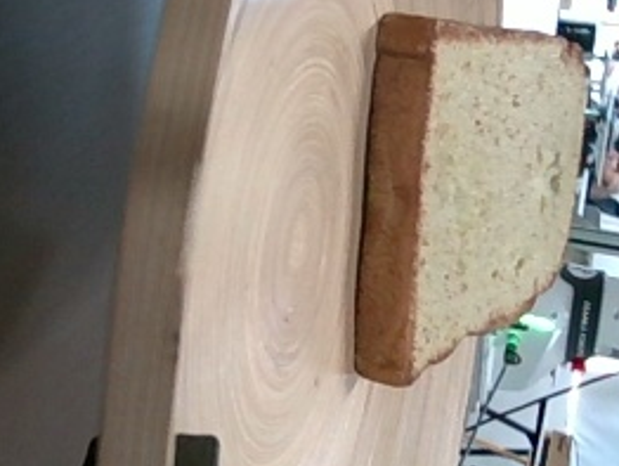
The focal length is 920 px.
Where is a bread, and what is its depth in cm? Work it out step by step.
Position in the image: (478, 107)
Edges: (456, 345), (484, 29)
Apparent size = sqrt((484 - 456)**2 + (345 - 29)**2) = 317 px
Real size ~ 10.4 cm
Depth = focal length * real size / apparent size = 920 * 10.4 / 317 = 30.2 cm
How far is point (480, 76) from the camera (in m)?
0.29
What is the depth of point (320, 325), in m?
0.26
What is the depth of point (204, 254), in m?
0.18
